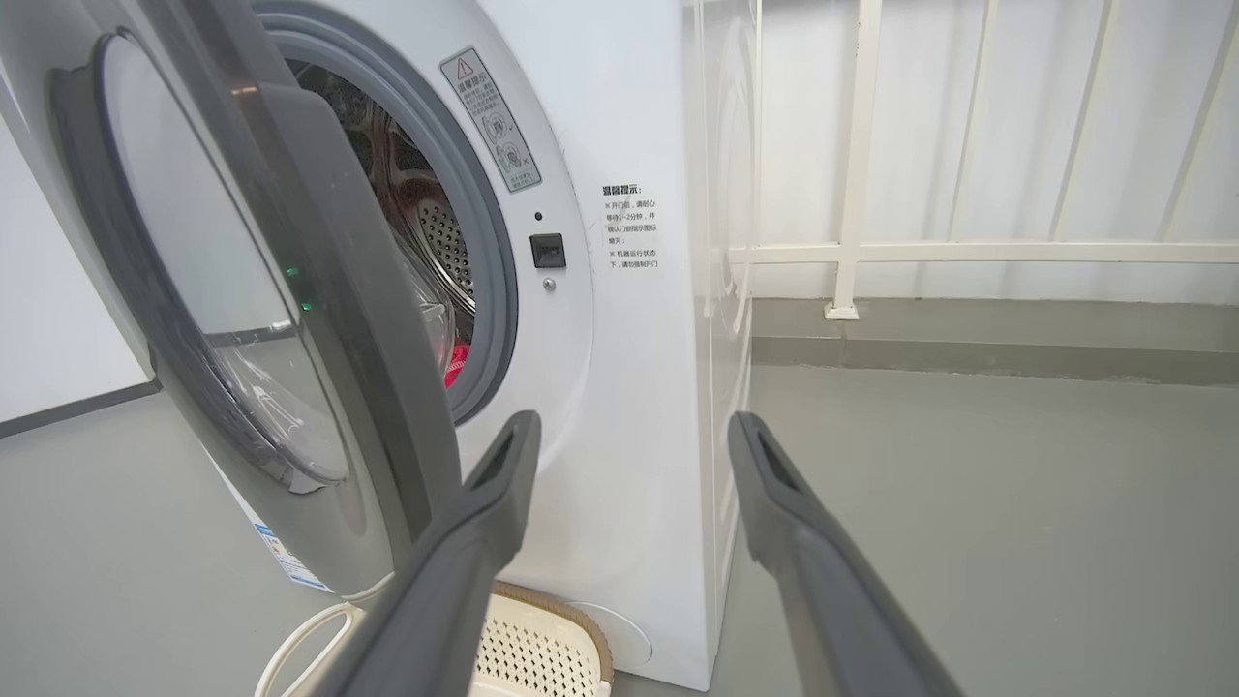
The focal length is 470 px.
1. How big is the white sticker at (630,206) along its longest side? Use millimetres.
48 mm
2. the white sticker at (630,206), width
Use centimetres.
3.2 cm
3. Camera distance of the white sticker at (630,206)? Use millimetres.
267 mm
